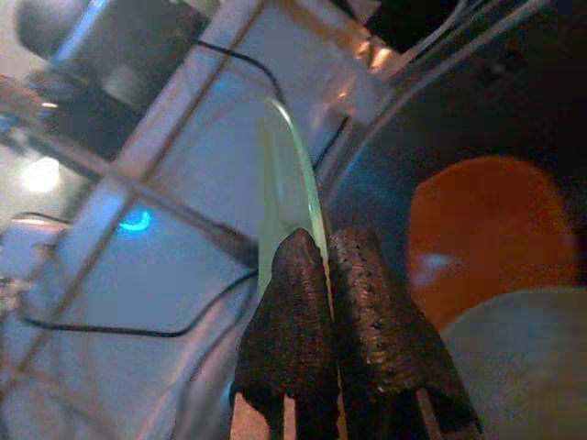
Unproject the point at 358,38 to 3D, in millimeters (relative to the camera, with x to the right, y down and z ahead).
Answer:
(91, -267, 527)

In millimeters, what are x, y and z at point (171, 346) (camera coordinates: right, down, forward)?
(-157, 156, 481)

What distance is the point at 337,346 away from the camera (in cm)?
7.0

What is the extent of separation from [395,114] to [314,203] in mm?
358

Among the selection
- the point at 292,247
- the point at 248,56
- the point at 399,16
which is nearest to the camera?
the point at 292,247

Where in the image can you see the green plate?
(299,187)

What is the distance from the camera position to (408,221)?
0.452m

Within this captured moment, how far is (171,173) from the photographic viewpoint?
48.4cm

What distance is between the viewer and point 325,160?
0.518 m

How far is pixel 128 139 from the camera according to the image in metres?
0.462

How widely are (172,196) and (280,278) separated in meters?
0.432

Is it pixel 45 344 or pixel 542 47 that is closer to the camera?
pixel 542 47

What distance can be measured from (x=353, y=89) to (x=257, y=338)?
42.3 centimetres

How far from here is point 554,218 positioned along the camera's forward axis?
290mm

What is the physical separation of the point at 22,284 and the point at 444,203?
476mm

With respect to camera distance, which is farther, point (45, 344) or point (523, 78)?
point (45, 344)

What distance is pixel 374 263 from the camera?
2.96 inches

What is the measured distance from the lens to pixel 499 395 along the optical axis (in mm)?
275
